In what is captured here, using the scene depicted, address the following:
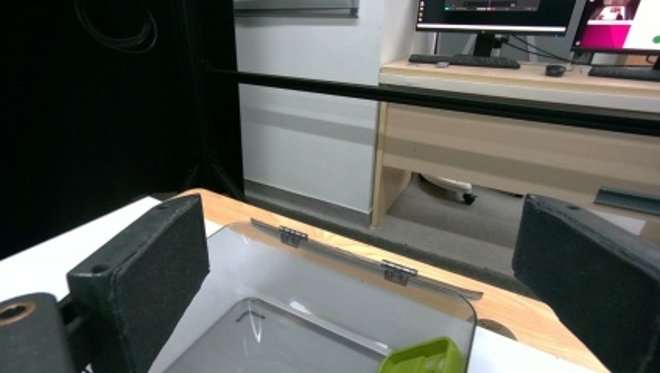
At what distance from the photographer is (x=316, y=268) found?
317 mm

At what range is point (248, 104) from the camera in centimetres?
167.7

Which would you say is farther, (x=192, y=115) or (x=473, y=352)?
(x=192, y=115)

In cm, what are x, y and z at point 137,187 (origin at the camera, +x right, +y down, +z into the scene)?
(-81.6, 0.5, 143.4)

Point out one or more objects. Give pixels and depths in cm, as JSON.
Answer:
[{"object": "green case", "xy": [424, 358], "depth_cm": 26.8}, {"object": "wooden desk", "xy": [505, 132], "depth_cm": 119.7}]

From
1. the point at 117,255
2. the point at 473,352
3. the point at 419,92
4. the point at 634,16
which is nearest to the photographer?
the point at 117,255

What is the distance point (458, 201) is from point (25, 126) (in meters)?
1.893

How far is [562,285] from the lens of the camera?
7.9 cm

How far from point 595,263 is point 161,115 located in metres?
1.580

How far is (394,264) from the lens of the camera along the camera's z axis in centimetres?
27.4

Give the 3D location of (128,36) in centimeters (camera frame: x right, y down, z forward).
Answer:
(-74.4, -55.5, 124.2)

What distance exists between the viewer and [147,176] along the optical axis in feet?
4.762

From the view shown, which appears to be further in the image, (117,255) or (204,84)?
(204,84)

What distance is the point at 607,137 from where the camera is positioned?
1055mm

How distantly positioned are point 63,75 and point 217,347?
1.231 m

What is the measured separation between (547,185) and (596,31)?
60.3 cm

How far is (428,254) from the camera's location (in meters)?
1.453

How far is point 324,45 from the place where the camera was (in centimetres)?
133.8
